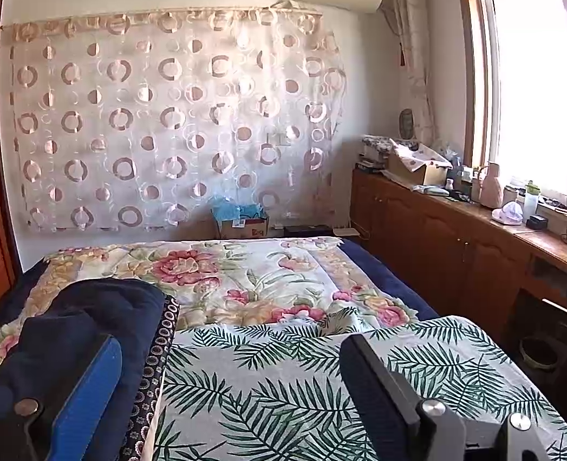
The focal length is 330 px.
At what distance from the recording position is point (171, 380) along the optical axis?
13.90 inches

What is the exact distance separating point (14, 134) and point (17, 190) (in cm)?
35.9

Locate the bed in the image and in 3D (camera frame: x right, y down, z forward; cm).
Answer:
(292, 459), at (1.7, 21.6, 26.6)

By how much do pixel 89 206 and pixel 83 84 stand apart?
2.437 ft

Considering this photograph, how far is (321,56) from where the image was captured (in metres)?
1.92

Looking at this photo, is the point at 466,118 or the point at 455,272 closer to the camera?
the point at 455,272

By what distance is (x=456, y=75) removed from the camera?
5.463ft

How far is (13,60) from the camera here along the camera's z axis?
51.67 inches

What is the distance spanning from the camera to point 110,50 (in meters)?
1.53

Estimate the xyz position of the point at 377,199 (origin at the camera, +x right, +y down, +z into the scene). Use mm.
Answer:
(586, -195, 2026)

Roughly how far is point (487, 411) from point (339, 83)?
6.747 ft

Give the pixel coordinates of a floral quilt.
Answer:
(238, 280)

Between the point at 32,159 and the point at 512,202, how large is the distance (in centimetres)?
255.7

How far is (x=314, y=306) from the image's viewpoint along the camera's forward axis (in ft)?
3.35

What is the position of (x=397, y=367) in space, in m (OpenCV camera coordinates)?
(0.158, 0.177, 0.404)

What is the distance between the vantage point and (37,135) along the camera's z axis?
1.52 m

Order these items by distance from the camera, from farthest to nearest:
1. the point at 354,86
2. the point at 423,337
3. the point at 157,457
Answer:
1. the point at 354,86
2. the point at 423,337
3. the point at 157,457

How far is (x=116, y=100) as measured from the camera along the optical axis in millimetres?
1633

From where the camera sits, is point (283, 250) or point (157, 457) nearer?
point (157, 457)
